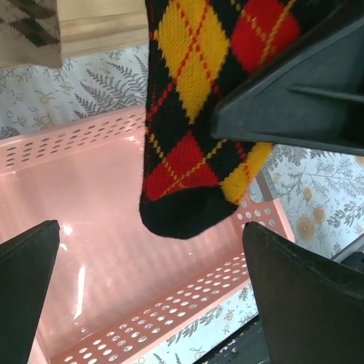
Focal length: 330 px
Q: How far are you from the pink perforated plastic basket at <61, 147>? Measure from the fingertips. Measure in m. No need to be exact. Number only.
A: 0.21
